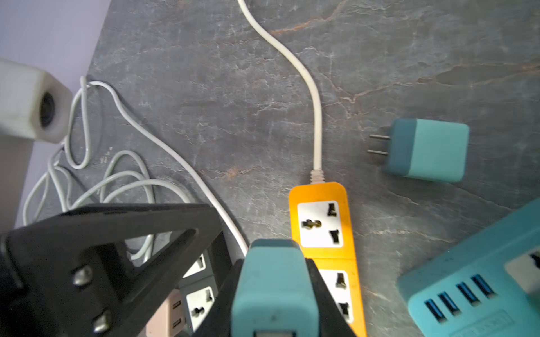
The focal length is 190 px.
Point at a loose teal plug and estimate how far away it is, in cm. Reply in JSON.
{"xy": [426, 150], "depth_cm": 13.9}
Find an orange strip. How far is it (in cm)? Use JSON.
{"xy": [324, 225], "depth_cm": 15.5}
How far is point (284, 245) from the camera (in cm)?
8.8
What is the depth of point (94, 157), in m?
0.349
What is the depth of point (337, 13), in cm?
20.7
